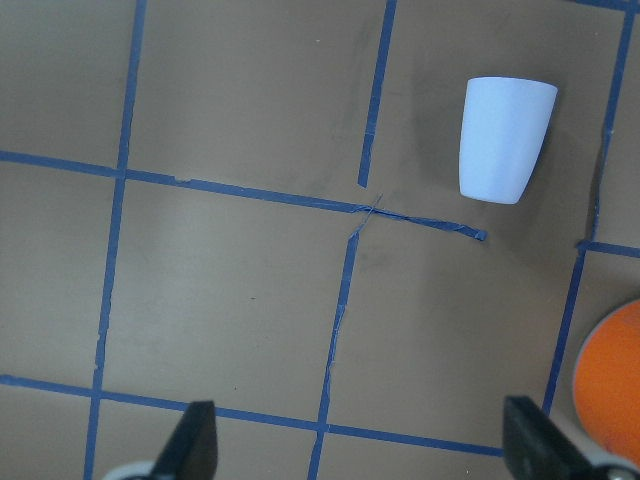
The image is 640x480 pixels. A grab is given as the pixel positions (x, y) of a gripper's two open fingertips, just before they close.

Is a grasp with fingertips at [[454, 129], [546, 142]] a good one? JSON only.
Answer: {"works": true}

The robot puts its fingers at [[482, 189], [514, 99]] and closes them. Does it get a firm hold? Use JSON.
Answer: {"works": false, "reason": "too_narrow"}

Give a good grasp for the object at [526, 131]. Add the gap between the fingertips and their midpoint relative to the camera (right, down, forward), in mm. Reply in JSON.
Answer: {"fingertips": [[451, 137], [544, 153]], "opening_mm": 90, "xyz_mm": [167, -91, 440]}

